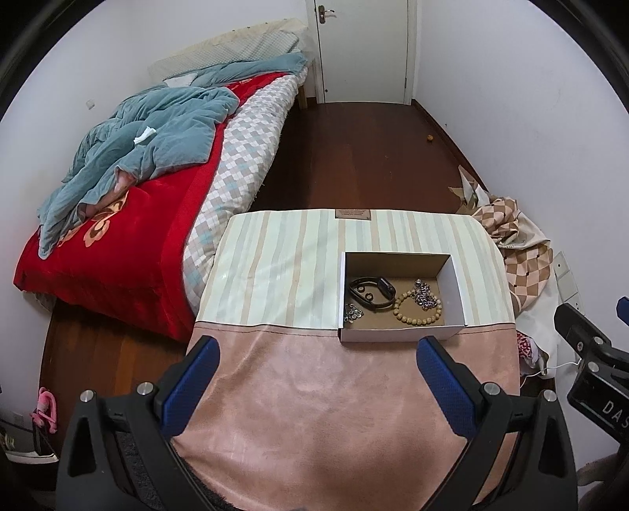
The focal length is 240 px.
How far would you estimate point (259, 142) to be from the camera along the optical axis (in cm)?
68.5

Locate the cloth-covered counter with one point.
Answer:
[307, 413]

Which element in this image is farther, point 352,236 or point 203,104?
point 203,104

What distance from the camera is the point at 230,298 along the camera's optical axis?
401mm

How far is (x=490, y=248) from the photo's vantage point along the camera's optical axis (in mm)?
407

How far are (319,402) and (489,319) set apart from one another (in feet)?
1.03

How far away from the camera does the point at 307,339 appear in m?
0.35

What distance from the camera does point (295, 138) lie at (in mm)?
1521

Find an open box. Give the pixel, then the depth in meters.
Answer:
(399, 336), 0.309 meters

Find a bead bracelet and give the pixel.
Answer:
[417,311]

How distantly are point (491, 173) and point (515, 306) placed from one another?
783 mm

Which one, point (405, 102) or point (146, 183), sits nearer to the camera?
point (146, 183)

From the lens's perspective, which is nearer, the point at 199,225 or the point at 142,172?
the point at 199,225

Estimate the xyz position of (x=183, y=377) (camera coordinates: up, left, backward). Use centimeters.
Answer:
(-4.2, 5.0, -7.4)

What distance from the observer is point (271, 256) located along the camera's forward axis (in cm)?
44.0

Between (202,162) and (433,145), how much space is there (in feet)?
4.99

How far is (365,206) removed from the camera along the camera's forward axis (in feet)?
3.64

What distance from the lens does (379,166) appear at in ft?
4.19

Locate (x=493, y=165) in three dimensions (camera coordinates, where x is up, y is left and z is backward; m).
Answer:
(0.523, -0.911, -0.914)

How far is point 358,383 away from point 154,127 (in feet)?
3.37
